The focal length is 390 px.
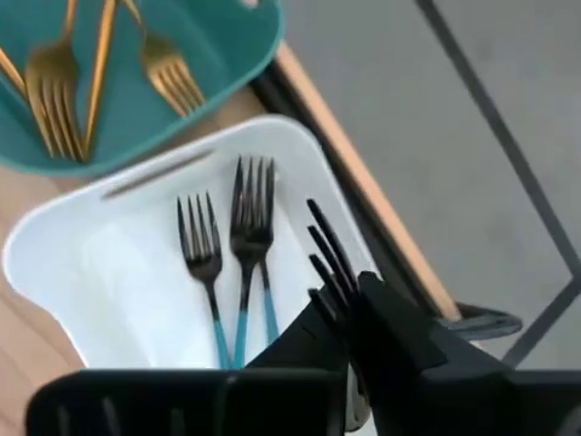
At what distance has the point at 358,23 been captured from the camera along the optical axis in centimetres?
126.9

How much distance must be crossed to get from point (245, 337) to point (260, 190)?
3.66 inches

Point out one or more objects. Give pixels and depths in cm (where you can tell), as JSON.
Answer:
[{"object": "blue fork", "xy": [328, 262]}, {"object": "white bin", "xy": [93, 262], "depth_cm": 23.3}]

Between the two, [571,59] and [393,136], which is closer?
[393,136]

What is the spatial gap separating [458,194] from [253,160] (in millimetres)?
1270

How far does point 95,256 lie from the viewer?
0.234 metres

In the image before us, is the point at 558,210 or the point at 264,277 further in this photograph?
the point at 558,210

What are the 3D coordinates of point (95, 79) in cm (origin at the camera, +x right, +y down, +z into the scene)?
(-11.0, -7.9, 23.0)

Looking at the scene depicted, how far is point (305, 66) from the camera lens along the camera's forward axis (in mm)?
1199

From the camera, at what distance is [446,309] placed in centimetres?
28.1

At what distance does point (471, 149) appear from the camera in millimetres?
1372

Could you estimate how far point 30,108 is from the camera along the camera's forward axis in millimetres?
223

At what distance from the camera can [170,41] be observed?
248 millimetres

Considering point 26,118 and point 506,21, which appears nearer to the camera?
point 26,118

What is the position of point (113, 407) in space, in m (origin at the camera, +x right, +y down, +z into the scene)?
(-0.016, 0.017, 0.036)

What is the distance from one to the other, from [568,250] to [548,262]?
122 mm

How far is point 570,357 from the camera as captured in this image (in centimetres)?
143.3

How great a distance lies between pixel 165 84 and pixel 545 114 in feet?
5.595
